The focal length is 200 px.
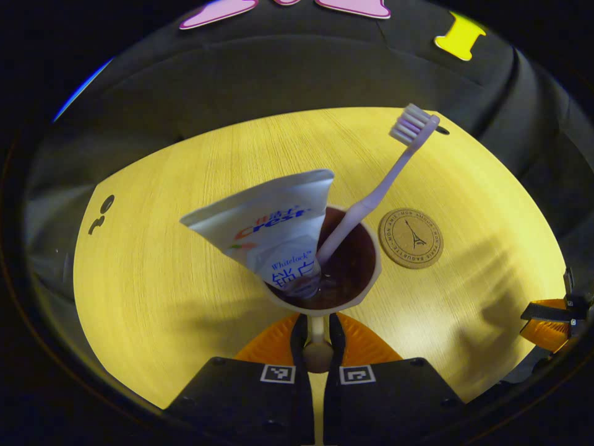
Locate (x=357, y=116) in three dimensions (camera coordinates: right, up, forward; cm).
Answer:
(13.7, 29.3, 39.7)

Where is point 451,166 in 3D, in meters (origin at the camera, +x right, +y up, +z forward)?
(0.311, 0.138, 0.302)

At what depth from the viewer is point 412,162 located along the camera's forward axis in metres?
0.305

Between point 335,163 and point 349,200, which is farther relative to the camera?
point 335,163

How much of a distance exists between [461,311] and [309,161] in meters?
0.341

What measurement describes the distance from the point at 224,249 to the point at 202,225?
1.6cm

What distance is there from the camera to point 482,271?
0.616 feet

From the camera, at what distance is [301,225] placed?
80mm

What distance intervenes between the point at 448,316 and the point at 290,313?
7.72 inches

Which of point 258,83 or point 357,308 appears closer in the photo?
point 357,308

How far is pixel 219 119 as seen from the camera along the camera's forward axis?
1.159ft

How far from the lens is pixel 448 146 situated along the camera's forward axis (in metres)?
0.341

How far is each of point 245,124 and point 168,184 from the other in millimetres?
223

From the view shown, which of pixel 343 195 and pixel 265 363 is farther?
pixel 343 195

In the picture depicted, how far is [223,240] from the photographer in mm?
69

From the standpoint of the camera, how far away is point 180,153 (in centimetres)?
36.1

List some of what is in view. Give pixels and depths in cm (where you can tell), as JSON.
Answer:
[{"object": "coaster", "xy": [411, 238], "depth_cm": 22.7}, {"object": "cup", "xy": [321, 291]}]

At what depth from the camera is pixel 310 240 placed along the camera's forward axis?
0.089 meters
